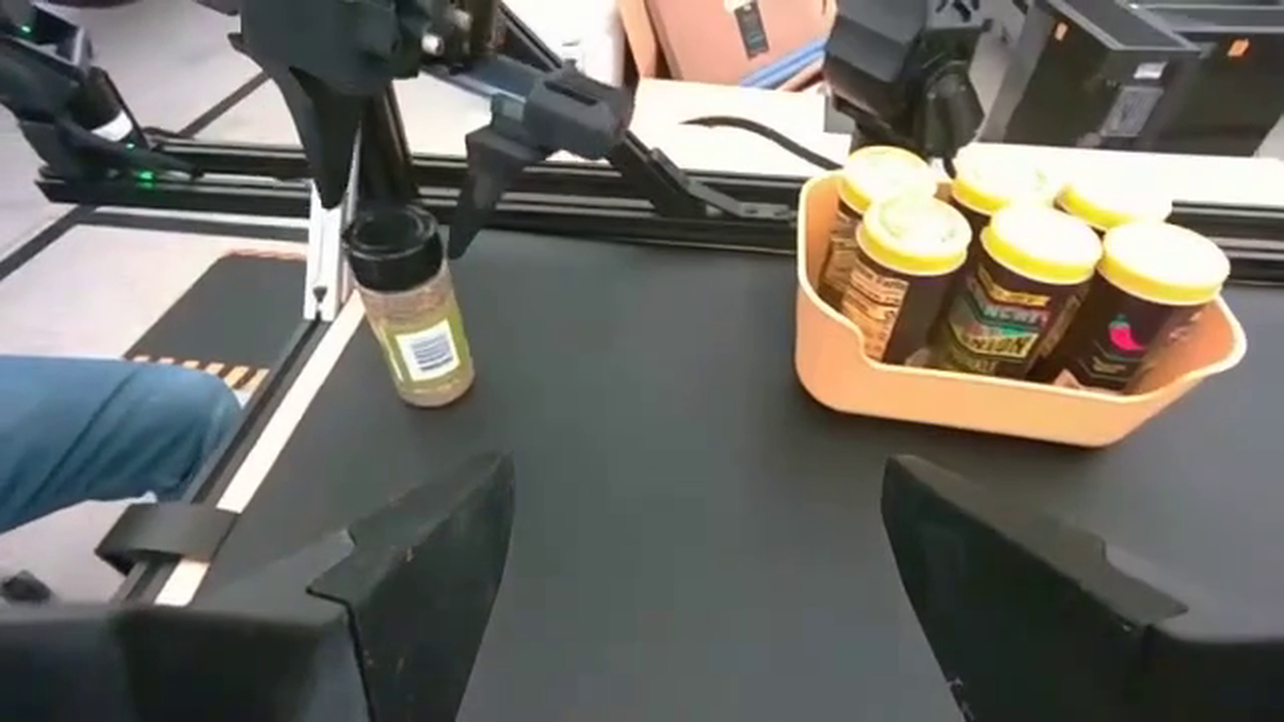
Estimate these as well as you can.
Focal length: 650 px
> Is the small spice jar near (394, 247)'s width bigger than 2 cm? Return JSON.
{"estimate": true}
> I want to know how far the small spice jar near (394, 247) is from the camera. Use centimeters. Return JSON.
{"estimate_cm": 29.4}
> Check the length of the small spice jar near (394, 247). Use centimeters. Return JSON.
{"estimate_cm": 10.8}
